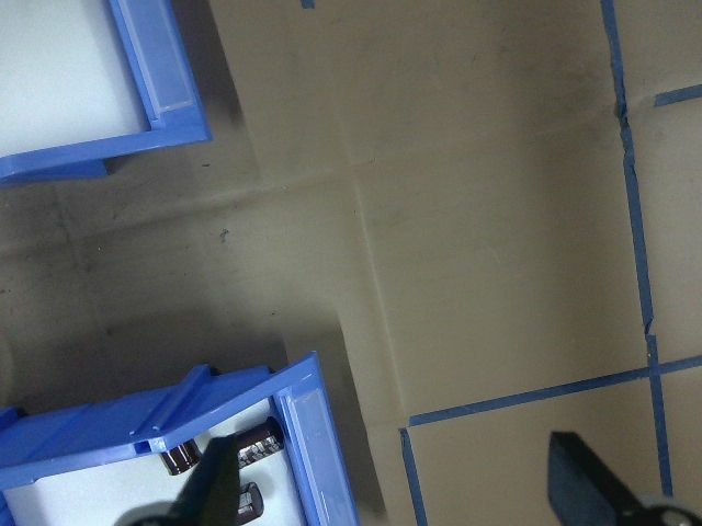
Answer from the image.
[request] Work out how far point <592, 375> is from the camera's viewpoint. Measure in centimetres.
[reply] I'd estimate 46.8 cm.
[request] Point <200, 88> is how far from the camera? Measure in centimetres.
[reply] Roughly 42.1 cm.
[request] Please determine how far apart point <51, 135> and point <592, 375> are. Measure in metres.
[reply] It's about 0.512 m.
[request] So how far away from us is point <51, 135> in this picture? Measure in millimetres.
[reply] Depth: 407 mm.
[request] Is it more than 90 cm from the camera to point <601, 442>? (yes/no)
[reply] no
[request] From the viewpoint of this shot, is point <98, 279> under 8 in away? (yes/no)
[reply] no
